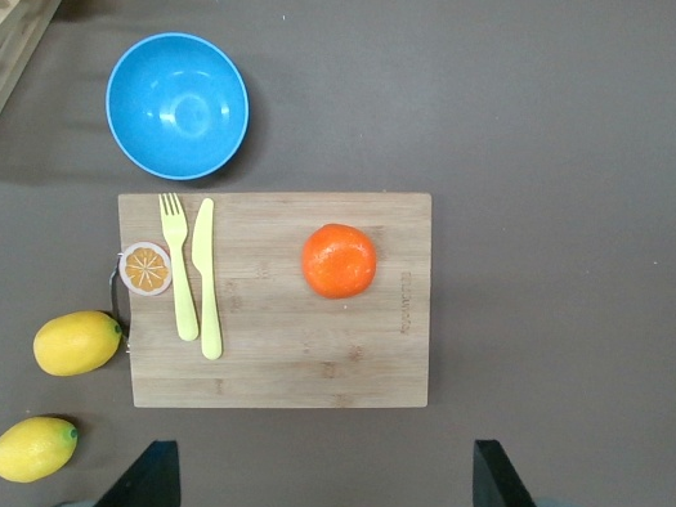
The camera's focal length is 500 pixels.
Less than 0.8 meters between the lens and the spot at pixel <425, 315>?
Yes

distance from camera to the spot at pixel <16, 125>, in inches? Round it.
I'd say 21 inches.

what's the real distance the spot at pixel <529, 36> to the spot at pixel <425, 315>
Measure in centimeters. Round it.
Around 31 centimeters.

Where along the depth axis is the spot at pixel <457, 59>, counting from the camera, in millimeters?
It's 516 millimeters away.

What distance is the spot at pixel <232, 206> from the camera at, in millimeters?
That's 529 millimeters.

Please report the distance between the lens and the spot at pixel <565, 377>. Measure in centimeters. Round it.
I'd say 55 centimeters.

